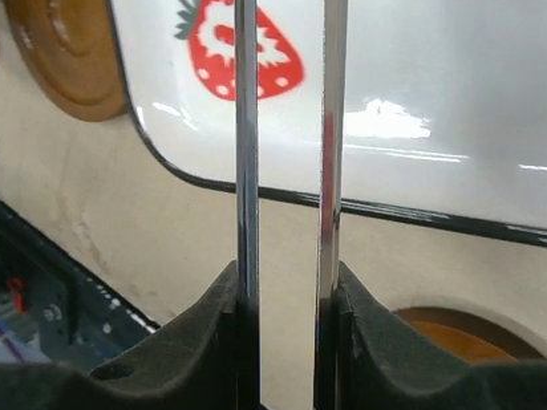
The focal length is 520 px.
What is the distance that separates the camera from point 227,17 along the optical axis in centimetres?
21.6

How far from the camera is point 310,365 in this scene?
273 mm

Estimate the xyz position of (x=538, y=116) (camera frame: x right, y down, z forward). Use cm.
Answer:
(8.3, -2.8, 16.0)

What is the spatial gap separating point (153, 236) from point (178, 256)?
0.021 m

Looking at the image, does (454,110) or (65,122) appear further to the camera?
(65,122)

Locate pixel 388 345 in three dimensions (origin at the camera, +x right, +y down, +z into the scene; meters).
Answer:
(0.019, 0.023, 0.084)

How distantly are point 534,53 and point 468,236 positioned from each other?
69 mm

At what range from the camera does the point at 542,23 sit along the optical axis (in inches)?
5.92

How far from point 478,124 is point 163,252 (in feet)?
0.663

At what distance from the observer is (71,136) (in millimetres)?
325

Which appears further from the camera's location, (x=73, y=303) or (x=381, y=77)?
(x=73, y=303)

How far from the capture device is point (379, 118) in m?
0.192

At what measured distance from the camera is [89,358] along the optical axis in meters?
0.411

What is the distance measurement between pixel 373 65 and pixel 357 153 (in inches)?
1.33

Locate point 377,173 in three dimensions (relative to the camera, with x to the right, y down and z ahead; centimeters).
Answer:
(4.0, -1.2, 19.8)

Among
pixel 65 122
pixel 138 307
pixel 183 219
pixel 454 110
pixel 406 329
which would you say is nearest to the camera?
pixel 406 329

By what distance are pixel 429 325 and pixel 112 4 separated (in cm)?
19.2

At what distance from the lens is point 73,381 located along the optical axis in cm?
3.8

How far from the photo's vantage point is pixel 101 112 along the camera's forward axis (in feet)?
0.918

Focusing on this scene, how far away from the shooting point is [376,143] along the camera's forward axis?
197mm

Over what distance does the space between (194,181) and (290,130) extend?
0.053m

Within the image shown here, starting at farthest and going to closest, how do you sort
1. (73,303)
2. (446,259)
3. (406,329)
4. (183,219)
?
(73,303) > (183,219) > (446,259) > (406,329)

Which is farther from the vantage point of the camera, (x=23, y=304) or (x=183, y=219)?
(x=23, y=304)
